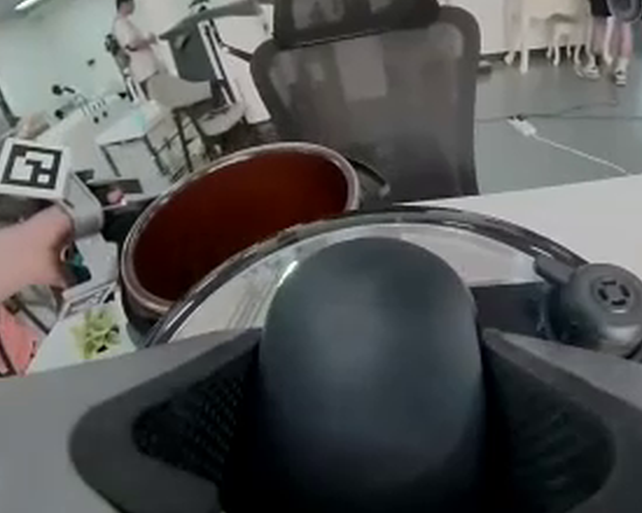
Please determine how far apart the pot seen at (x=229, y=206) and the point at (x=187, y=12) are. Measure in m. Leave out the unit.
3.18
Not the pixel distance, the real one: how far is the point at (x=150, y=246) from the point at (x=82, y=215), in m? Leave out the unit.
0.07
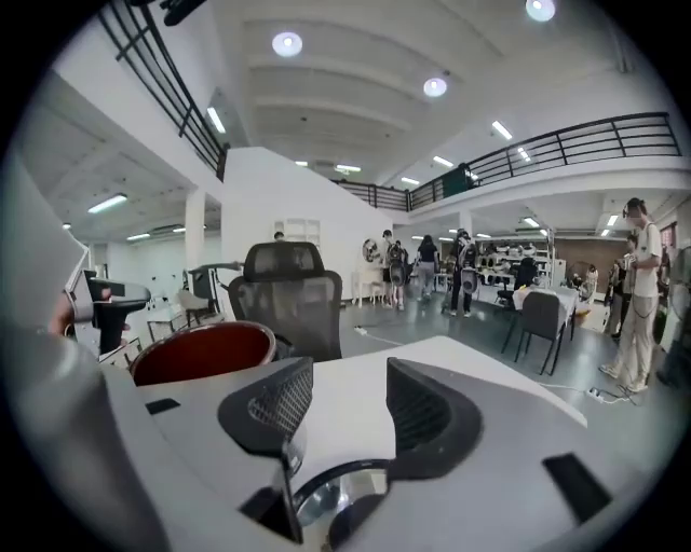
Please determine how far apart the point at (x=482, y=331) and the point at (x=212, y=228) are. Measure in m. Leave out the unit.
7.82
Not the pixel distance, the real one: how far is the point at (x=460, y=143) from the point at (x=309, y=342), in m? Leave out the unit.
8.05
